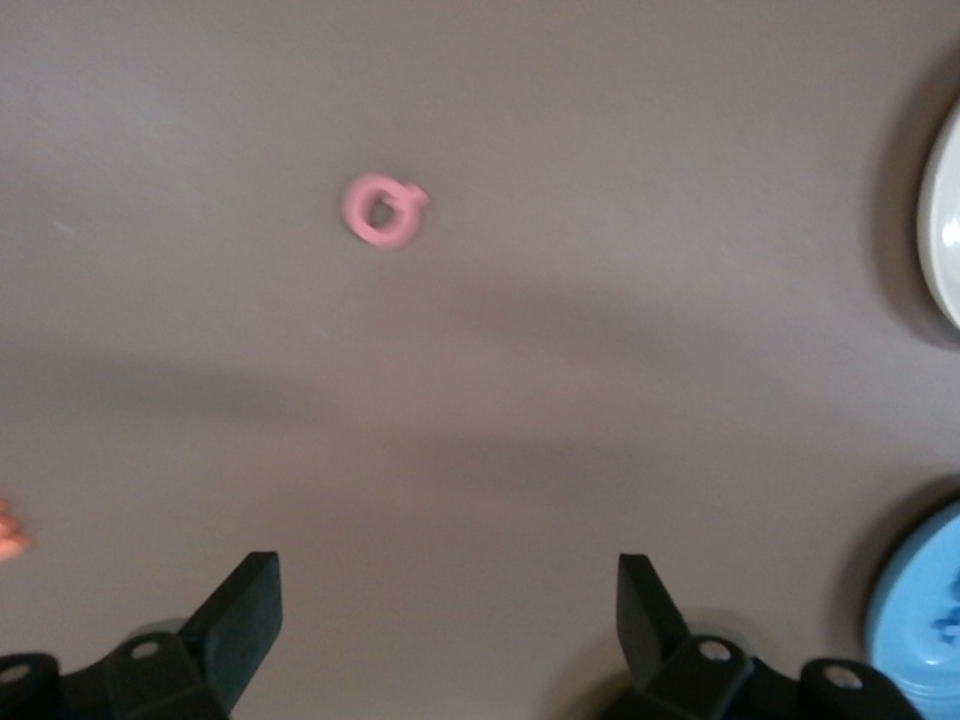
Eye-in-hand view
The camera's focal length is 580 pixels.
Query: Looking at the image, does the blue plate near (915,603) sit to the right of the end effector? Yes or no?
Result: Yes
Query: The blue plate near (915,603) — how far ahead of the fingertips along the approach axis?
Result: Roughly 23.1 cm ahead of the tips.
